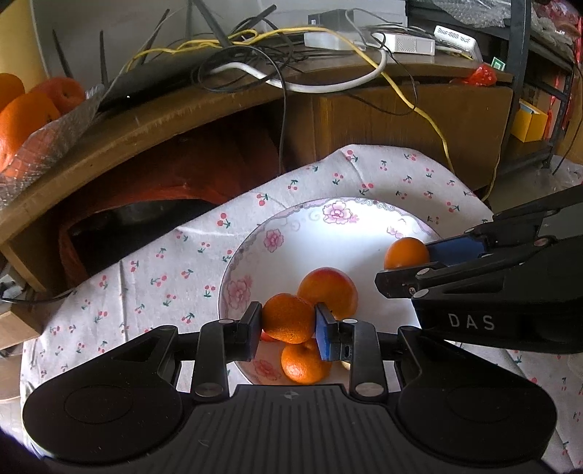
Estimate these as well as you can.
Query: please estimate depth for the spot at <292, 220>
Measure in cm.
Result: 23.5 centimeters
Query: Of the mandarin near <287, 317> and the spot at <70, 361>, which is a longer way from the camera?
Result: The spot at <70, 361>
Query: I want to know how far the mandarin near <287, 317> is from the spot at <155, 128>. Measure in cm.
Result: 18.3 centimeters
Query: Please report the distance between the lens and the spot at <155, 128>. Measure in cm.
Result: 19.2 centimeters
Query: Camera-to-spot at <401, 50> range (cm)?
Result: 33.4 centimeters
